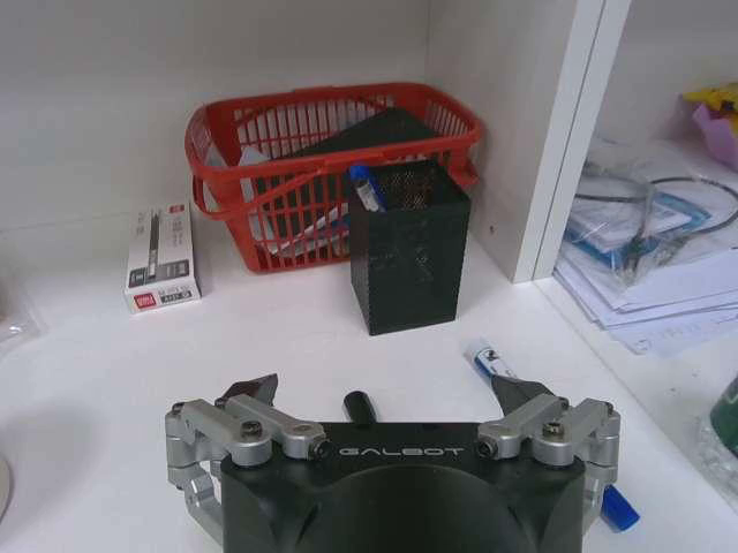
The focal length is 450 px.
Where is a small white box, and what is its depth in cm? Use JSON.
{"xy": [163, 259], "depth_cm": 39.4}
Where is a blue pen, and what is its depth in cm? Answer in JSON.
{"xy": [495, 363], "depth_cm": 30.3}
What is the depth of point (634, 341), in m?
0.332
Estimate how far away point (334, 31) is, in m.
0.443
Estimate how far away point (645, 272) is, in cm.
37.3
